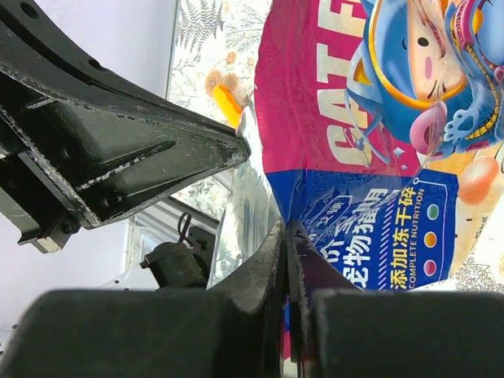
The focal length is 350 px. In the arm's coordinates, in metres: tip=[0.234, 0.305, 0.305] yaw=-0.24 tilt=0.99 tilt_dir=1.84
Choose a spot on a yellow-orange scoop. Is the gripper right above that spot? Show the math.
Yellow-orange scoop: at (227, 104)
Where the gripper would land: (387, 206)
Gap right in the picture ≈ -0.320 m
Gap up in the picture ≈ 0.125 m
Picture right, in the arm's axes = (cos(yaw), sin(yaw)) = (cos(-0.24), sin(-0.24)) = (0.971, -0.238)
Picture up, in the arm's axes = (-sin(yaw), cos(yaw)) = (0.238, 0.971)
Move = gap right · picture right + gap up · picture up = -0.320 · (0.971, -0.238) + 0.125 · (0.238, 0.971) = (-0.281, 0.198) m
New position = tip + move = (0.234, 0.305) + (-0.281, 0.198) = (-0.047, 0.503) m
Length of the move = √((-0.281)² + 0.198²) = 0.344 m
Lined up (within 0.02 m)? 0.344 ≥ 0.02, so no
